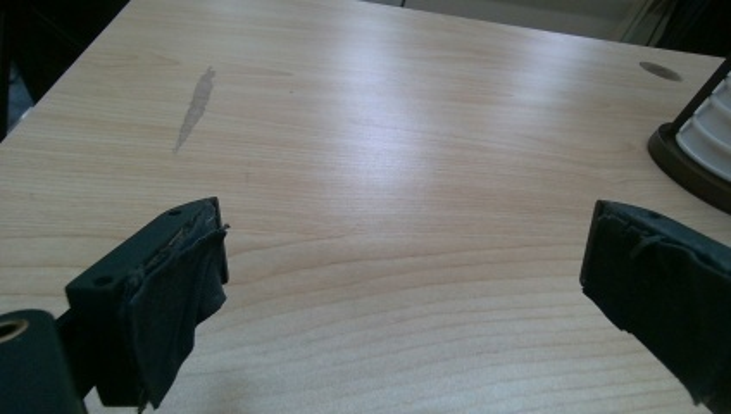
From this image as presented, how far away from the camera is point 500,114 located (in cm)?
27.4

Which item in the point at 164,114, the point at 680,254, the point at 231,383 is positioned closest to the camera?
the point at 680,254

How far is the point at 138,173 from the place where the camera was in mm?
167

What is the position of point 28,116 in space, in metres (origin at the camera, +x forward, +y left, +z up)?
(0.180, 0.163, 0.044)

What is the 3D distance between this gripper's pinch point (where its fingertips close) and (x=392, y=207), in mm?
68

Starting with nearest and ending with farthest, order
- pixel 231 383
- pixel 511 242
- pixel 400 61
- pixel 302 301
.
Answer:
pixel 231 383
pixel 302 301
pixel 511 242
pixel 400 61

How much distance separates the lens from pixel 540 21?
158.6 cm

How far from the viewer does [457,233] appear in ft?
0.578

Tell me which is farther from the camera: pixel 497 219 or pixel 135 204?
pixel 497 219

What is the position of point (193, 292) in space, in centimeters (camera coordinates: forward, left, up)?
(7.6, 3.5, -1.8)

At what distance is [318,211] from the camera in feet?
0.558

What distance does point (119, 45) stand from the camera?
24.4 centimetres

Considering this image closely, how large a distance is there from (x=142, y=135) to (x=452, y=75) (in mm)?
234

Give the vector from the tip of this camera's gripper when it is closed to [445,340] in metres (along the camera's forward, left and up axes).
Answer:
(0.023, -0.019, -0.042)

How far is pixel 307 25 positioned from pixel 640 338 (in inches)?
13.20

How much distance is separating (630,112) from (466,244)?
0.261 m

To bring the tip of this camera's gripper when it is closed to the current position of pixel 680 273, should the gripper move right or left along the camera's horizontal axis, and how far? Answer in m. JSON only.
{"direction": "right", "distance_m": 0.047}

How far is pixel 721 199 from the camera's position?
0.760 feet

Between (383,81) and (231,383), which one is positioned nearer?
(231,383)

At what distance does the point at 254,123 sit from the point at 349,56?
0.127 metres

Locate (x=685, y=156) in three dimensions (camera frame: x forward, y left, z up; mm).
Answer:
(252, -219, 34)

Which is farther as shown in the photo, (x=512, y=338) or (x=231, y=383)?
(x=512, y=338)

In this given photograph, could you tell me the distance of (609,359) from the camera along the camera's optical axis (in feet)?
0.465

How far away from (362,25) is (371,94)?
135 millimetres

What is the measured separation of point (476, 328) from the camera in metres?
0.141

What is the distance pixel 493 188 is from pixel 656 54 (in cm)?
45.8

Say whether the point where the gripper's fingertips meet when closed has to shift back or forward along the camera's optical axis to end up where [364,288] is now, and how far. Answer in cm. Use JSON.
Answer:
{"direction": "forward", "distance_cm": 3.2}
